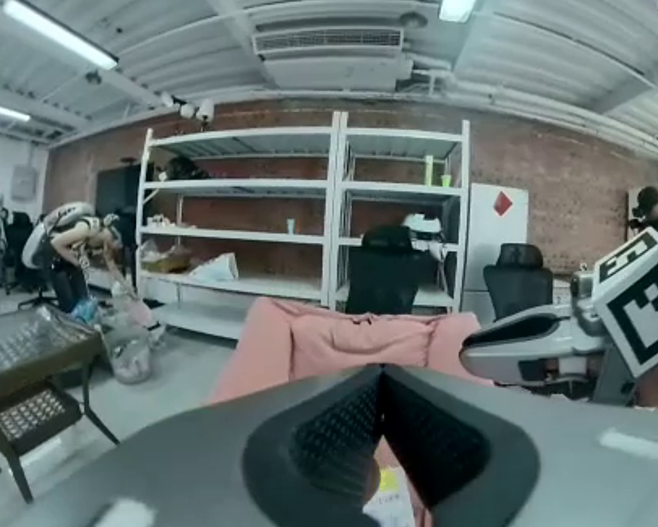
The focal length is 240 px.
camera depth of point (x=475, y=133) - 2.06 metres.
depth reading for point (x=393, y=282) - 1.42 metres.
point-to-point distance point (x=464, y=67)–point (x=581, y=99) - 1.68 metres.
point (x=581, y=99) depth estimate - 1.53 metres.
